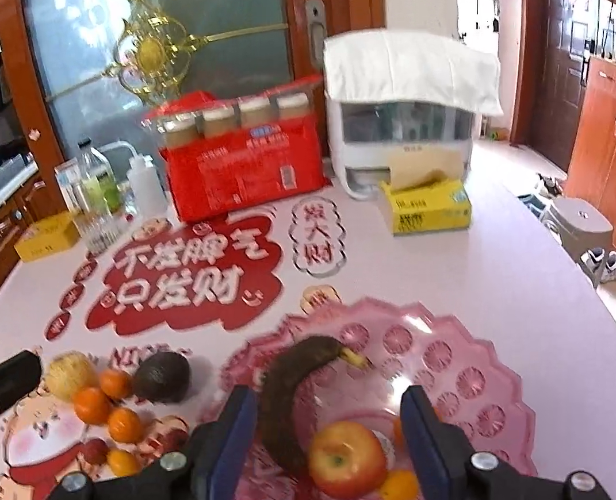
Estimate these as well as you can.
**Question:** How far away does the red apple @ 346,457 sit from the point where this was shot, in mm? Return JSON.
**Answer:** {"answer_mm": 227}

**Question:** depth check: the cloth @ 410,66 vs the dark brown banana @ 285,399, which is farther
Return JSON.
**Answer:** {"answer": "cloth"}

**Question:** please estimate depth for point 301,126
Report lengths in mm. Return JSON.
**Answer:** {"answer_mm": 598}

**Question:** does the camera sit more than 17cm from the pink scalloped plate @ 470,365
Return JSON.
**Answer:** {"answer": true}

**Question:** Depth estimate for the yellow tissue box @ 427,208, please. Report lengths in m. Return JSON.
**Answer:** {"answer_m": 0.509}

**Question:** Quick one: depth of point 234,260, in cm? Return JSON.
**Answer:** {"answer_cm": 53.2}

